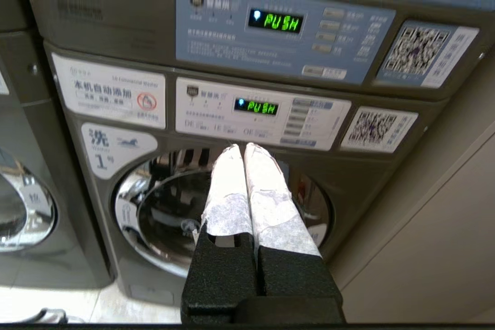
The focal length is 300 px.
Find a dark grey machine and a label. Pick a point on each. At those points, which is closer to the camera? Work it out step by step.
Dark grey machine: at (321, 79), depth ≈ 44.6 cm
Label: at (114, 93), depth ≈ 49.9 cm
Comparison: 44.6 < 49.9
Closer to the camera: dark grey machine
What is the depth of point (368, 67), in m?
0.429
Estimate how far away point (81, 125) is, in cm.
56.3
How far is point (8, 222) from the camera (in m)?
0.839
